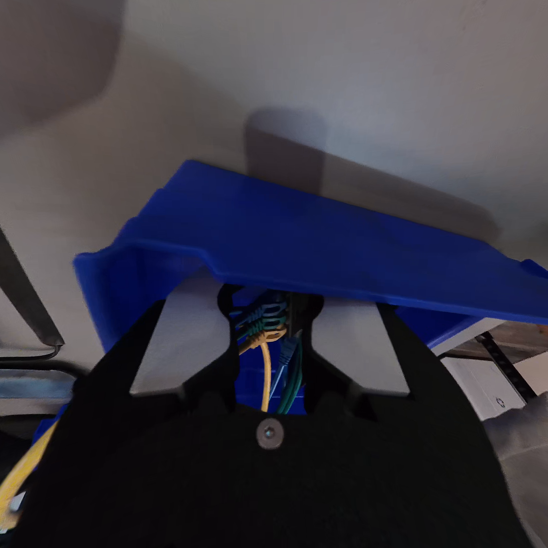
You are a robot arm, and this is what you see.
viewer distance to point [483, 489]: 4 cm
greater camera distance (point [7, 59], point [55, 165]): Point [55, 165]
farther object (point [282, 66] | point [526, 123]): Point [526, 123]
